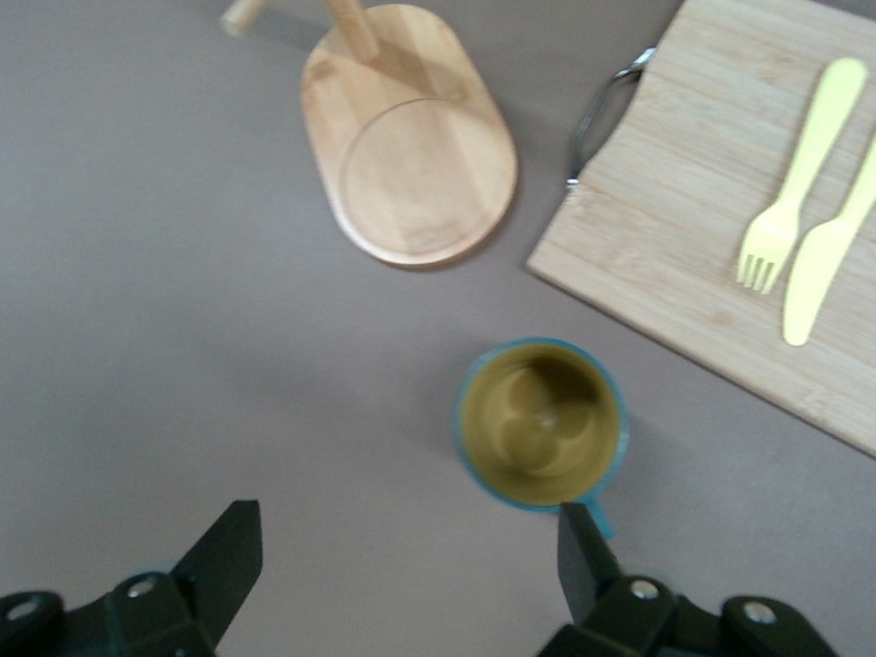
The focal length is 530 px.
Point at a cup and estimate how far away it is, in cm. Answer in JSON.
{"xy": [539, 414], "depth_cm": 31.6}
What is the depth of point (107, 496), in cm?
40.3
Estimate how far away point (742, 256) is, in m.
0.319
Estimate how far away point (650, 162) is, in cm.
34.4
